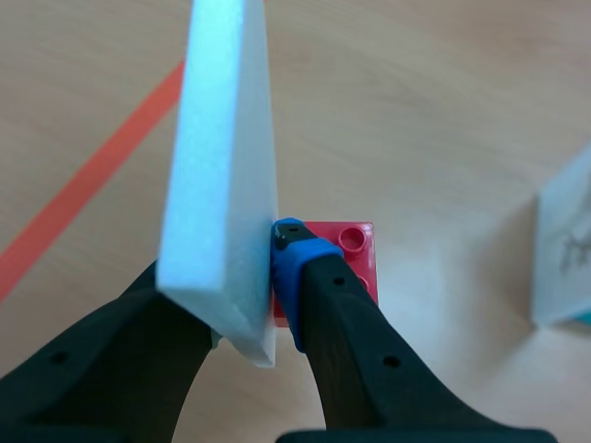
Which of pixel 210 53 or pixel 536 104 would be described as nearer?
pixel 210 53

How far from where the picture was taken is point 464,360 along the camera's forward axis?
0.204m

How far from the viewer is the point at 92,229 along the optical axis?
9.25 inches

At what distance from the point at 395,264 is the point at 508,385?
0.269ft

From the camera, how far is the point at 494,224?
0.805 ft

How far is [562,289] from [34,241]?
281 mm

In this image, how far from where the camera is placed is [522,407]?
193 millimetres

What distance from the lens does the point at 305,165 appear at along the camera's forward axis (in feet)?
0.866

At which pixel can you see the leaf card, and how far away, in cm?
[225,165], 5.9 cm

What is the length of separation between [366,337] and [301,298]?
3.5 centimetres

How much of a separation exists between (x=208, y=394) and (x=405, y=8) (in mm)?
345

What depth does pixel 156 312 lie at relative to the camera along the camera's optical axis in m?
0.082

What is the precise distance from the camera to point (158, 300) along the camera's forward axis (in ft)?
0.269

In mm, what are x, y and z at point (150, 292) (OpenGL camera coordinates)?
(-30, -15, -83)

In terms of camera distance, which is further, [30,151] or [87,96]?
[87,96]

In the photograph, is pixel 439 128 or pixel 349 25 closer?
pixel 439 128

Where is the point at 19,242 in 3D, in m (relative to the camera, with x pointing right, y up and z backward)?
(-0.157, -0.012, -0.229)

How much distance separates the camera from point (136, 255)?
22.8 centimetres
